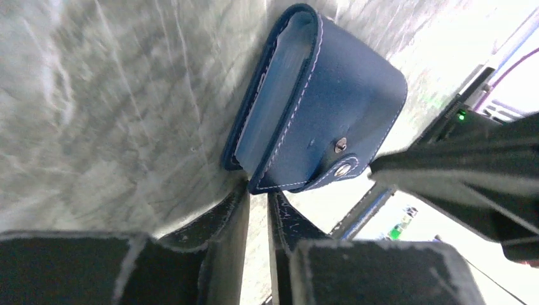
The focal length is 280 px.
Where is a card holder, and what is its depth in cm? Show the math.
Pixel: (324, 98)
Opposite edges: (264, 192), (355, 38)
Span in pixels = √((355 - 264)² + (192 - 38)²) = 179 px
True span ≈ 7.3 cm
Depth = focal length · true span / span in pixels = 280 · 7.3 / 179 = 11.4 cm
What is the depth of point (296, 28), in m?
0.099
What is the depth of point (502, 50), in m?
0.414
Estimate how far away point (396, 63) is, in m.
0.192
